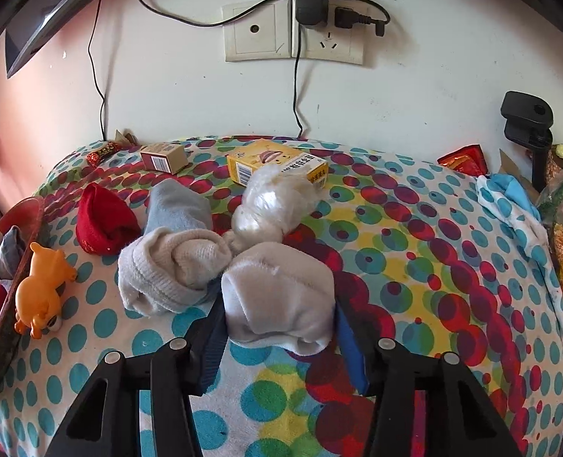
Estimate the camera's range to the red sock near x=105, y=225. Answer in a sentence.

Measured from the camera, the red sock near x=105, y=225 is 14.0 cm away.

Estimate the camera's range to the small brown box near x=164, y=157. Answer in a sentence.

Measured from the camera, the small brown box near x=164, y=157 is 23.7 cm away.

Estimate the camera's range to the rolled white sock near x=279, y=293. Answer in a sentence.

Measured from the camera, the rolled white sock near x=279, y=293 is 9.3 cm away.

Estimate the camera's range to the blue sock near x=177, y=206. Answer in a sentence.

Measured from the camera, the blue sock near x=177, y=206 is 14.3 cm away.

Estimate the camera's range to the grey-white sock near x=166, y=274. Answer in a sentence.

Measured from the camera, the grey-white sock near x=166, y=274 is 9.8 cm away.

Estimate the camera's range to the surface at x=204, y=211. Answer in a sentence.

Measured from the camera, the surface at x=204, y=211 is 16.4 cm away.

